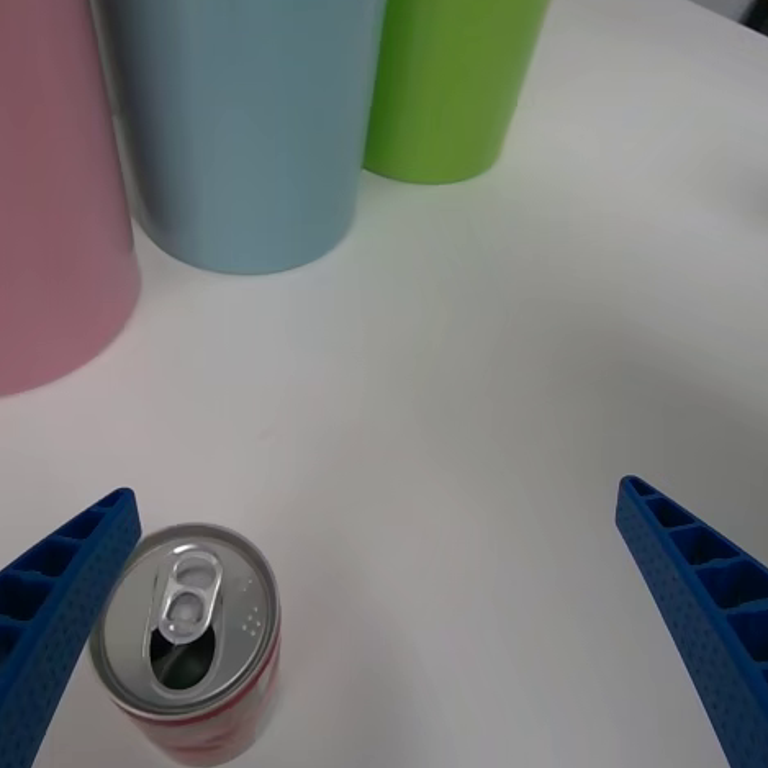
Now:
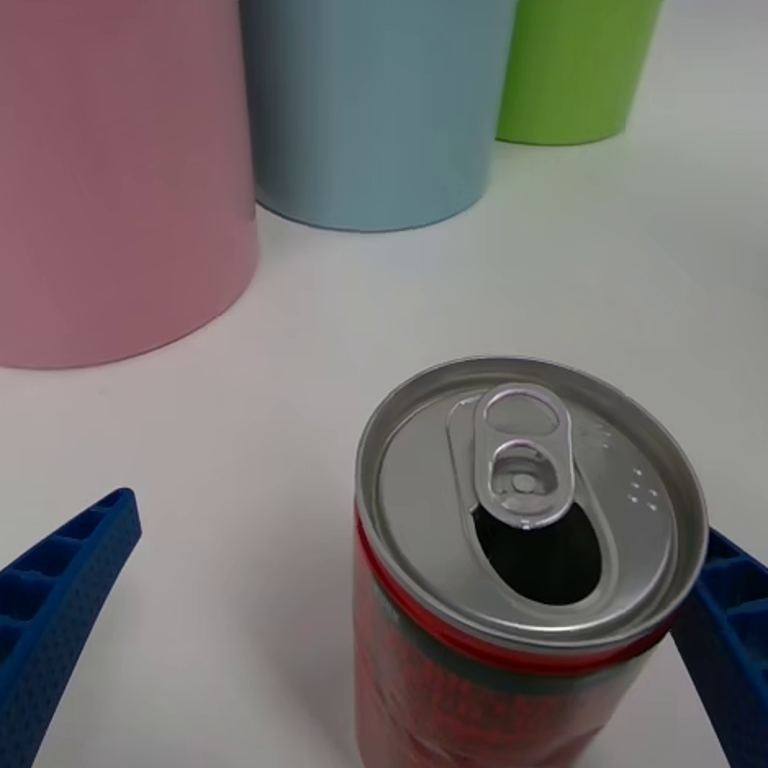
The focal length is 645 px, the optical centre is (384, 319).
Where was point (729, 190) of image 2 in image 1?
[560, 244]
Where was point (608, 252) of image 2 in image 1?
[434, 307]
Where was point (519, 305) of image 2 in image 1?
[346, 358]
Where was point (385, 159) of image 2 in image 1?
[249, 224]
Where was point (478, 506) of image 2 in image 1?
[156, 628]
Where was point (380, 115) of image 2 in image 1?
[242, 193]
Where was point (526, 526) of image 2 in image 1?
[176, 643]
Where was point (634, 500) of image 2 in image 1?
[244, 628]
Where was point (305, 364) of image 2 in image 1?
[163, 406]
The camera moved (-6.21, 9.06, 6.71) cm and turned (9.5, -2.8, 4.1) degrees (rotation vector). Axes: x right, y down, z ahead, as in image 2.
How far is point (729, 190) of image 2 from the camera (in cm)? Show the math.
In image 1: (560, 244)
Lens distortion: small
Without the rotation = (560, 244) rotated by (-9.5, 2.8, -4.1) degrees = (591, 337)
Shift in y = 337 - 190 = 147 px
Pixels from centre = 337 - 319 = 18 px
Depth = (focal length × move down - pixels from centre × move ahead) / shift = (645 × 9.06 - 18 × 6.71) / 147 = (5843.7 - 120.78) / 147 = 5722.92 / 147 = 38.9 cm
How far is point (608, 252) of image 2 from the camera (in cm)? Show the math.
In image 1: (434, 307)
Lens distortion: small
Without the rotation = (434, 307) rotated by (-9.5, 2.8, -4.1) degrees = (469, 410)
Shift in y = 410 - 252 = 158 px
Pixels from centre = 410 - 319 = 91 px
Depth = (focal length × move down - pixels from centre × move ahead) / shift = (645 × 9.06 - 91 × 6.71) / 158 = (5843.7 - 610.61) / 158 = 5233.09 / 158 = 33.1 cm
